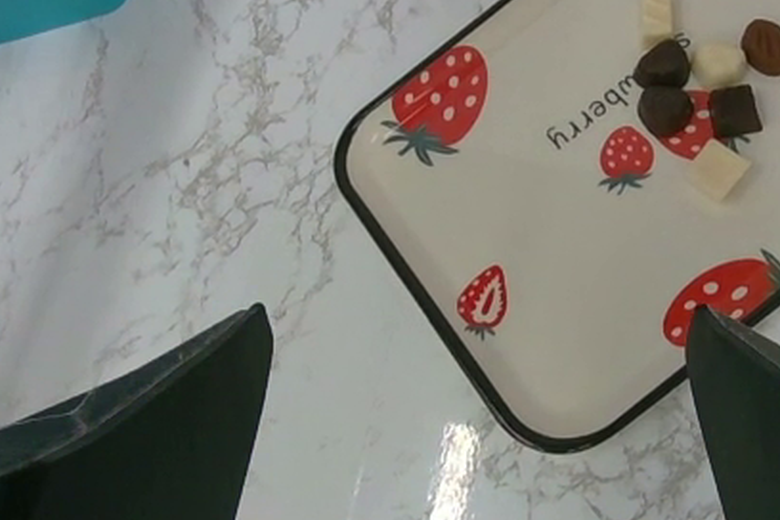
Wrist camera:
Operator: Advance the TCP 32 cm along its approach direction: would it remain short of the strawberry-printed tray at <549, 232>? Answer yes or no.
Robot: no
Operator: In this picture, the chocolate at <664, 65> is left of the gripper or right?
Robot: right
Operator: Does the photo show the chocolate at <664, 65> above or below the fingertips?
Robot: above
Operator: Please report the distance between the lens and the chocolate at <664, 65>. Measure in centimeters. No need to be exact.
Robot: 45 cm
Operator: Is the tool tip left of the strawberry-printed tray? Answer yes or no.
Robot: yes
